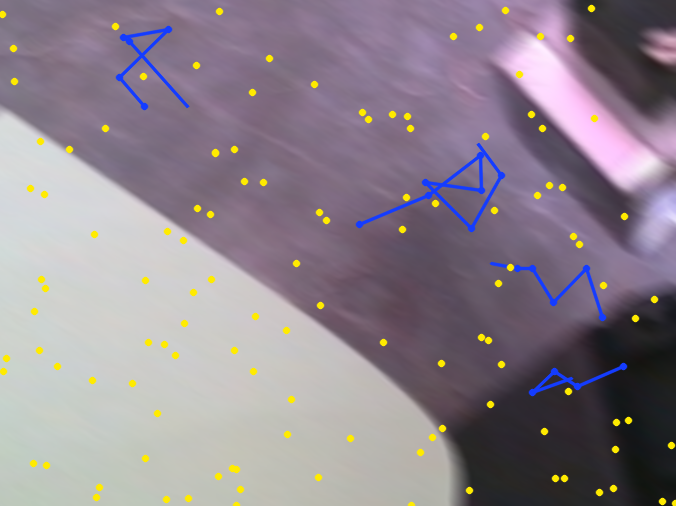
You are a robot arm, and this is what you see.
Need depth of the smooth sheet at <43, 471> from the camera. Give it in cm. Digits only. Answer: 14
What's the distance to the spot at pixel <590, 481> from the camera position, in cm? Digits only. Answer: 12
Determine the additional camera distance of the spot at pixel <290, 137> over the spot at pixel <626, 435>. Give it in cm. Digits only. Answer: 7
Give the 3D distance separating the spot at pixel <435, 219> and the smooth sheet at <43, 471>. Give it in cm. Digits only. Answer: 10
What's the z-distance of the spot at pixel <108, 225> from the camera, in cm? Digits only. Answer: 16
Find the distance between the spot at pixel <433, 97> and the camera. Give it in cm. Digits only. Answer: 21
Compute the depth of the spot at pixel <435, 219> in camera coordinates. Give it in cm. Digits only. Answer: 20
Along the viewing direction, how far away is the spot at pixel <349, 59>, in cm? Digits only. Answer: 21
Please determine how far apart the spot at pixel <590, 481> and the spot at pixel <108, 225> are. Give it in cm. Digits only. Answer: 10
